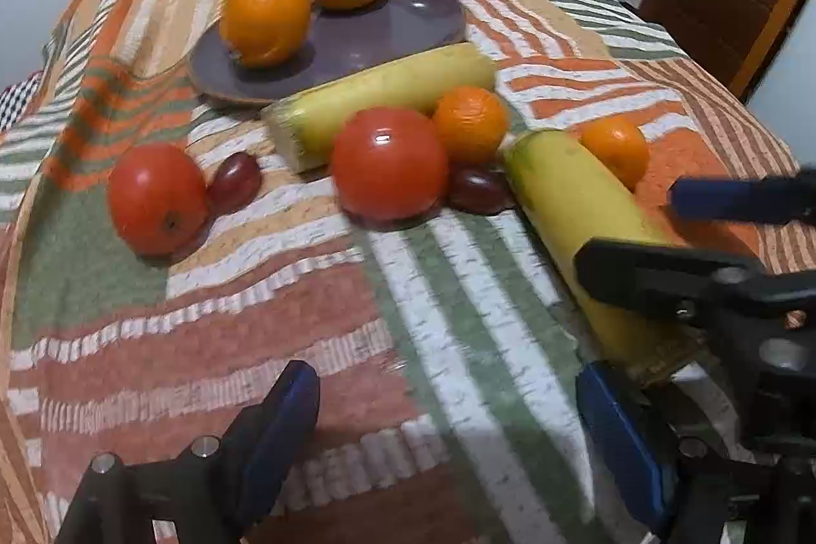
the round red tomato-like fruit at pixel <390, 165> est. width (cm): 4.3
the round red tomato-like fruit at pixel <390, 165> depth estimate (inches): 5.4
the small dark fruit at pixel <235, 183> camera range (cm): 15.1
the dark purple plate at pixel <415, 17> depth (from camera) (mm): 248
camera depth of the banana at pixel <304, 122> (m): 0.149
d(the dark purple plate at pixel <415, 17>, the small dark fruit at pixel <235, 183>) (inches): 7.3
